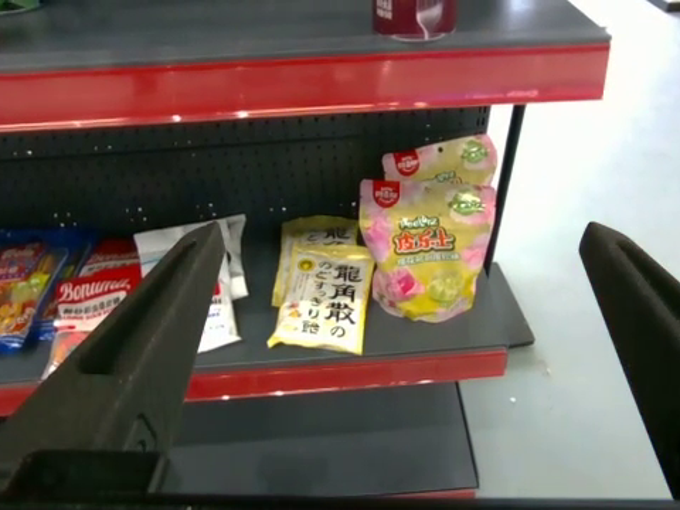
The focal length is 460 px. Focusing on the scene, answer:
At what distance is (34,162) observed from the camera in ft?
2.462

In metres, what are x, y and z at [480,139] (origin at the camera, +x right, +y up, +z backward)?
(0.200, 0.162, -0.651)

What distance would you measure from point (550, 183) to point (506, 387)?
34.19 inches

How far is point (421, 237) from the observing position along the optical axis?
1.983 feet

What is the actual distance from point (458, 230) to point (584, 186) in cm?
132.6

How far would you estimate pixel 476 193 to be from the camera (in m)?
0.580

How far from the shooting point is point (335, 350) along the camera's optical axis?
64.4 cm

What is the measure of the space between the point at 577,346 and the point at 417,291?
0.816 metres

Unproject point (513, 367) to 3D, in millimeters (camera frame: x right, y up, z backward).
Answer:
(454, -294, -1193)

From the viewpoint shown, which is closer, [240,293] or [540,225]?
[240,293]

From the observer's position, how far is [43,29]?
0.415 m

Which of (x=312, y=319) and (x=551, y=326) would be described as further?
(x=551, y=326)

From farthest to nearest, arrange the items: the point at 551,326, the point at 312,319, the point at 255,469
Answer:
the point at 551,326 > the point at 255,469 > the point at 312,319

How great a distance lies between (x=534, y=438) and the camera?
1.071 metres

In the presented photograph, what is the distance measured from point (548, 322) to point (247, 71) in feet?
3.912

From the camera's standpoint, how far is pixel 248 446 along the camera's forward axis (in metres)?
0.969

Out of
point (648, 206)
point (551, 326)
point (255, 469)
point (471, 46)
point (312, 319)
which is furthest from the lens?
point (648, 206)

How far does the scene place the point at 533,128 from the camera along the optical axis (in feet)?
6.201

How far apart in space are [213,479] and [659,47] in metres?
2.779

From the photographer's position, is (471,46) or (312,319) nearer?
(471,46)

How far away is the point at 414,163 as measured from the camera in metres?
0.633

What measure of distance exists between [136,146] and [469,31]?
563 millimetres

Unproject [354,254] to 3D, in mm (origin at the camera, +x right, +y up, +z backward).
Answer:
(26, 0, -739)
